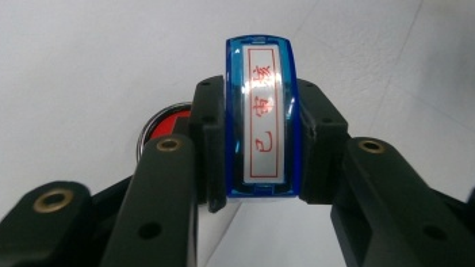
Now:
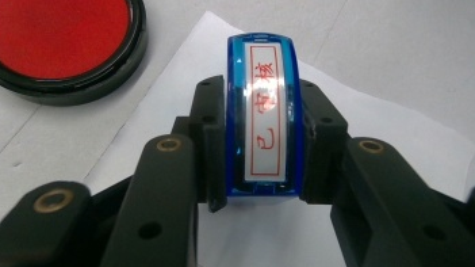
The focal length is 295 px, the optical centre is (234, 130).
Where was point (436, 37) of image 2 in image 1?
[435, 153]
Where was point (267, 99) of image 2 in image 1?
moved
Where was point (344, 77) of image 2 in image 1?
hidden
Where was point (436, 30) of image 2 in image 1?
[434, 147]
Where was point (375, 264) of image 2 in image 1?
on the gripper
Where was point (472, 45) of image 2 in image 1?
[461, 158]
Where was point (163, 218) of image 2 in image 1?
on the gripper
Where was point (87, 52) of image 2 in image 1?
hidden
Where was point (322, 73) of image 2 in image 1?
hidden
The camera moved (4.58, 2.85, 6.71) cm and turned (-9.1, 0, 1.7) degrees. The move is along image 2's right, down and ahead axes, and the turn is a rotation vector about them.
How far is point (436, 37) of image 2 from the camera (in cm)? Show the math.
Same point in image 1: (435, 153)
Lens distortion: small
With the camera's turn undone = (435, 153) rotated by (9.1, 0, -1.7) degrees = (435, 100)
Shift in y = 100 − 37 = 63 px
Pixels from centre = 100 − 130 = -30 px
Depth = (focal length × move down − pixels from centre × move ahead) ÷ shift = (295 × 2.85 − (-30) × 6.71) ÷ 63 = (840.75 − (-201.3)) ÷ 63 = 1042.05 ÷ 63 = 16.5 cm
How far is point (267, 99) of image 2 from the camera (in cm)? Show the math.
Same point in image 1: it moved, so can't triangulate
Estimated depth ≈ 8.5 cm
